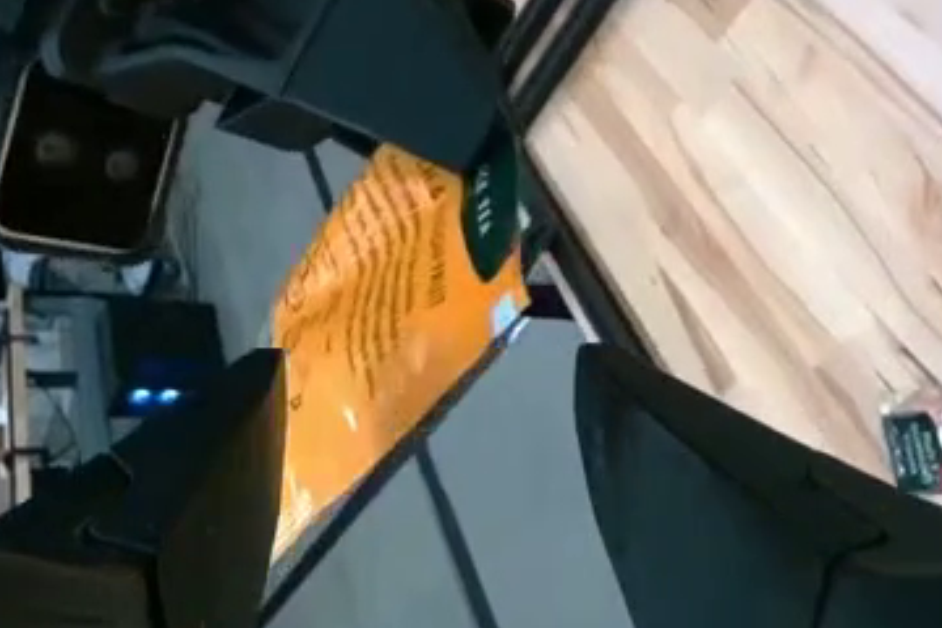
Q: How far does the hand have to reach forward to get level with the orange sachet seen at [393, 328] (centimeters)?
A: Approx. 1.3 centimeters.
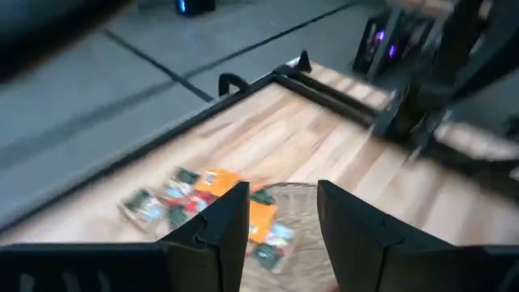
Q: How far does the hand have to reach forward to get level with the sachets seen at [203, 199] (centimeters)?
A: Approx. 31.1 centimeters.
